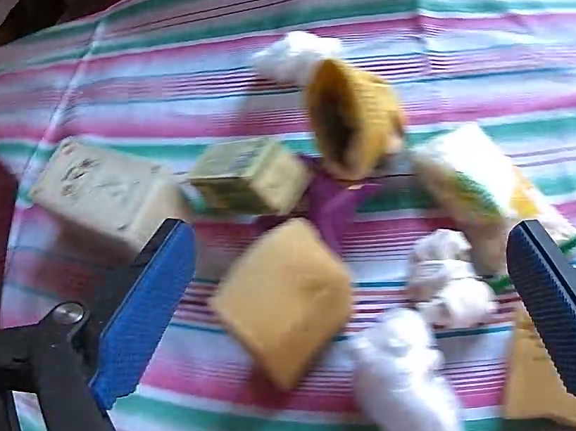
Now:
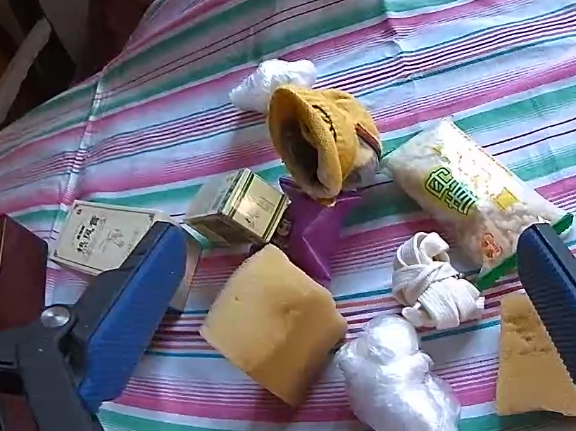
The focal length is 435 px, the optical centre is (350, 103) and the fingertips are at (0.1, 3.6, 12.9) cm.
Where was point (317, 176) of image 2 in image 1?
[343, 157]
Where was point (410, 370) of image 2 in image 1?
[425, 367]
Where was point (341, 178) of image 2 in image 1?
[371, 163]
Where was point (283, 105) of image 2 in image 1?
[324, 79]
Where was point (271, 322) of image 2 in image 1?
[290, 300]
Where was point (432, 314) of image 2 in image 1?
[451, 312]
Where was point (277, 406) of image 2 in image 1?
[267, 390]
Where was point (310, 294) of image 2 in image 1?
[332, 277]
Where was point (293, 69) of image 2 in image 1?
[324, 46]
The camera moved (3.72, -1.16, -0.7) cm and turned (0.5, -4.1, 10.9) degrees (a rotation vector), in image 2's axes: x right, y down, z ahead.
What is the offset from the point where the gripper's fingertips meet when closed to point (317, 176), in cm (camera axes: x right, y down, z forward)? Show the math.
Same point in image 1: (343, 157)
Lens distortion: small
Without the rotation = (343, 157) rotated by (-0.5, 4.1, -10.9) degrees = (385, 158)
Parallax in x = 385 - 317 = 68 px
Pixels from centre = 385 - 350 = 35 px
Depth = (focal length * move right - pixels from centre * move ahead) / parallax = (435 * 3.72 - 35 * (-0.7)) / 68 = (1618.2 - (-24.5)) / 68 = 1642.7 / 68 = 24.2 cm
Right of the camera = (x - centre x) * depth / focal length = (317 - 350) * 24.2 / 435 = -1.8 cm
Down from the camera = (y - centre y) * depth / focal length = (176 - 103) * 24.2 / 435 = 4.1 cm
From the fingertips = (right, down, depth) - fingertips = (-1.8, 4.1, 24.2) - (0.1, 3.6, 12.9) = (-1.9, 0.5, 11.3) cm
Between the fingers? no
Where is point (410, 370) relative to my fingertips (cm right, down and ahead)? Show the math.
Same point in image 1: (425, 367)
Lens distortion: too large to triangulate
Depth by eye ≈ 15.7 cm
Right of the camera ≈ 2.5 cm
Down from the camera ≈ 11.3 cm
From the fingertips = (right, down, depth) - fingertips = (2.5, 11.3, 15.7) - (0.1, 3.6, 12.9) = (2.4, 7.7, 2.8) cm
Between the fingers? no
